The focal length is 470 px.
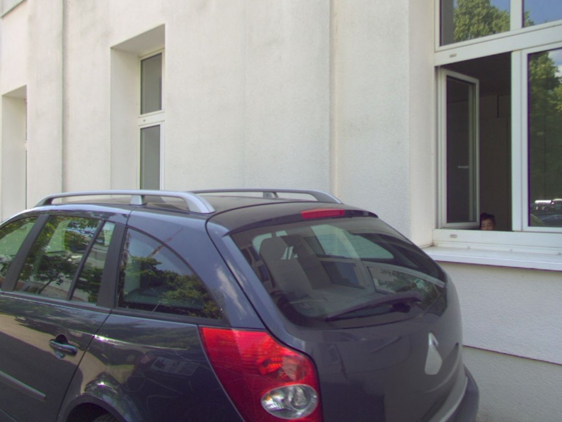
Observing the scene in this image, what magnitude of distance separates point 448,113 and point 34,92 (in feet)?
21.2

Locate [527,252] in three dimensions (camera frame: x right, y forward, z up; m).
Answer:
(1.60, 3.12, -0.26)

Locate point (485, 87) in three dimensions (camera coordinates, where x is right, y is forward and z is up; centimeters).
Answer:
(165, 383, 97)

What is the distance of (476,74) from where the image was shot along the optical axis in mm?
3795

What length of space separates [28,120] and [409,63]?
25.0 feet

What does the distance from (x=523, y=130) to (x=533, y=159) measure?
20 centimetres

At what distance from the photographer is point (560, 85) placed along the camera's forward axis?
7.19 metres

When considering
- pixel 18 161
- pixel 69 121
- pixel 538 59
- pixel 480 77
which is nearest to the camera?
pixel 538 59

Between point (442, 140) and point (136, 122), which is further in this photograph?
point (136, 122)

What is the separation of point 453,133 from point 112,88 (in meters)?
4.14

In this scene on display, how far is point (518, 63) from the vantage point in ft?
10.2

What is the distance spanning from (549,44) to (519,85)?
0.97ft

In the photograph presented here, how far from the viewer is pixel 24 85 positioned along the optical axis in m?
7.61

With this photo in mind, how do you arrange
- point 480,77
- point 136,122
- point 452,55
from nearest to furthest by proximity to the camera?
point 452,55, point 480,77, point 136,122

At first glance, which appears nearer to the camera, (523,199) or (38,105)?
(523,199)

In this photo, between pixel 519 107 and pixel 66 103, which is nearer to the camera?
pixel 519 107

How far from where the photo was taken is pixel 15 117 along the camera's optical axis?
27.0 ft

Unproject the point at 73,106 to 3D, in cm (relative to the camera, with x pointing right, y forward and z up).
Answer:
(-294, 643, 143)

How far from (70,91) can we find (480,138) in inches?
211

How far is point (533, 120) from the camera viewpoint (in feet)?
10.2

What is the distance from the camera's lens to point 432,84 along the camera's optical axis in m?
3.36

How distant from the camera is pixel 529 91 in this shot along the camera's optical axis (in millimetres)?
3127

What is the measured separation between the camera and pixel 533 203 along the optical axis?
10.3 ft
